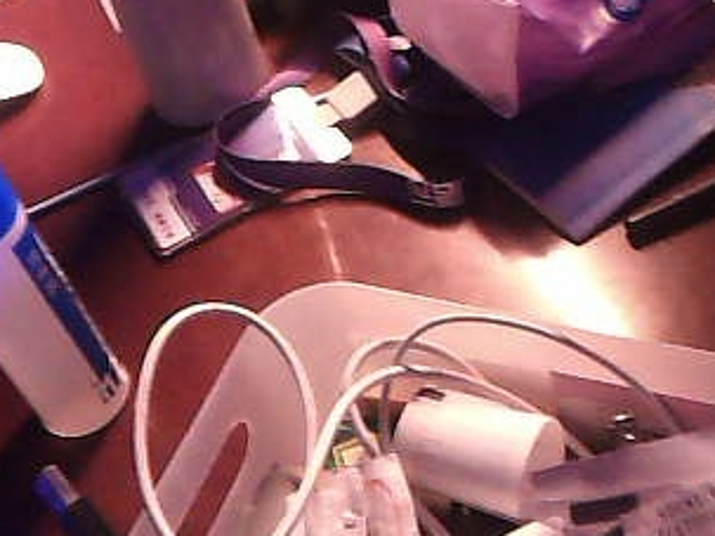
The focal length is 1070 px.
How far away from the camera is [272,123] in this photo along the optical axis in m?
0.540

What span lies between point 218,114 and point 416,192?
0.412 feet

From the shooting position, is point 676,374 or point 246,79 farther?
point 246,79

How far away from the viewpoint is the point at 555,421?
1.075 ft

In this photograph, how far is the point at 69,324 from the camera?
414 mm

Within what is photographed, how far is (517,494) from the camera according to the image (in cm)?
32.0

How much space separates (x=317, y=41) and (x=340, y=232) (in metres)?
0.136

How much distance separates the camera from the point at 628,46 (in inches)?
18.91

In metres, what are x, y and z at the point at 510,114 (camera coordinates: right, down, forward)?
(0.070, -0.070, 0.481)

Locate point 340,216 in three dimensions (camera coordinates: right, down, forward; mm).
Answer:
(-8, -24, 500)

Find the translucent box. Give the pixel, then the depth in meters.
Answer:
(317, 317), 0.360 meters

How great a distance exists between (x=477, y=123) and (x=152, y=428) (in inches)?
7.93

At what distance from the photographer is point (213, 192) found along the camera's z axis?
0.524m

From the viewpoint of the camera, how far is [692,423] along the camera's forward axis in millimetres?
317

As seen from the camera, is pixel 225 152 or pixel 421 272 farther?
pixel 225 152

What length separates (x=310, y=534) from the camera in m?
0.331

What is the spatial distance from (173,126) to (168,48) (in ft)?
0.187

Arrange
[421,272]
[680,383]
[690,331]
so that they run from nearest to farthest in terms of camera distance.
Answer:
[680,383], [690,331], [421,272]
